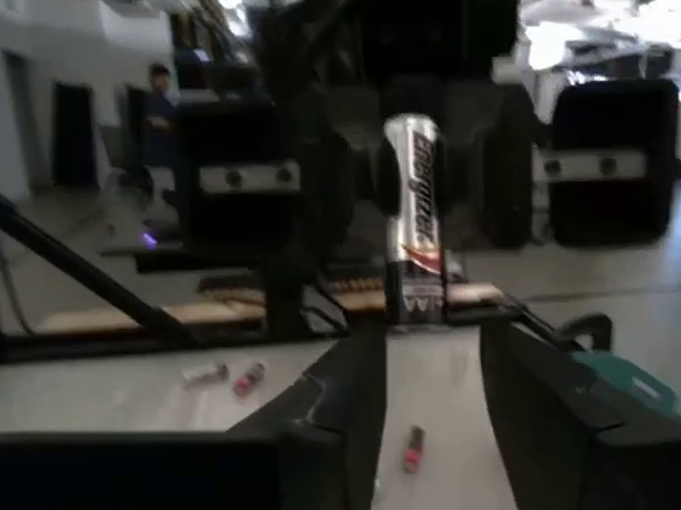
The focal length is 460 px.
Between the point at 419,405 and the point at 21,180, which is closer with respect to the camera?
the point at 419,405

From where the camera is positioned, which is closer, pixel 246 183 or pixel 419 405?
pixel 246 183

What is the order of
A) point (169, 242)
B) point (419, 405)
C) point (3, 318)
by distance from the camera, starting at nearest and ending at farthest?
point (419, 405)
point (3, 318)
point (169, 242)

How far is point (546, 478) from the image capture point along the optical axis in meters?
0.068

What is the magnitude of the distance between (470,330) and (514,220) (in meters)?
0.563

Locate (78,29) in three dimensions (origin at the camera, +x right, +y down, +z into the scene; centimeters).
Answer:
(-283.8, -247.3, 531.3)

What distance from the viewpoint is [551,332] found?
2.044ft

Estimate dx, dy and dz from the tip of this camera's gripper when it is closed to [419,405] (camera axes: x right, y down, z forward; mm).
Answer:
(66, 147, 391)

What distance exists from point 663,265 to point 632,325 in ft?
4.984

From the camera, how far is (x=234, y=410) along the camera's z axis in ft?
1.656

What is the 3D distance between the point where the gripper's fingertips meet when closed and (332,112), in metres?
0.094

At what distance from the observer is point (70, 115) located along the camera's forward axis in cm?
549.1

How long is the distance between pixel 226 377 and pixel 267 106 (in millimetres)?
457

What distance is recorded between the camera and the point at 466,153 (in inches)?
6.00

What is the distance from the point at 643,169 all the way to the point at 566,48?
5.749m

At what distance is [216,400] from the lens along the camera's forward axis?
0.524 m

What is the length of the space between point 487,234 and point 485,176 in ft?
0.065

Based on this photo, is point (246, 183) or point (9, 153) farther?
point (9, 153)

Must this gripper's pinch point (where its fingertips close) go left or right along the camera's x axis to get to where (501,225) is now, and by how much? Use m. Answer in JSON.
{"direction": "right", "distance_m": 0.033}

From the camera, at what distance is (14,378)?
58.1 cm

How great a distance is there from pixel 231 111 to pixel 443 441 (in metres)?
0.379

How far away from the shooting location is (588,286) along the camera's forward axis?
3.247 m

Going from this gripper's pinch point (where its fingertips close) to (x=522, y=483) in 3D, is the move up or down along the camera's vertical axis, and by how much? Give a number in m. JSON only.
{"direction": "down", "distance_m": 0.021}

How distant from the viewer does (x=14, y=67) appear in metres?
5.304

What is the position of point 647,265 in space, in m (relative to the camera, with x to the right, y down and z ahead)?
(2.664, 0.091, 3.705)

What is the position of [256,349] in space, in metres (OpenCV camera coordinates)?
(-0.113, 0.129, 0.639)

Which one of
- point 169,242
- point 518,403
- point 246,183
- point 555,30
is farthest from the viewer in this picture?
point 555,30
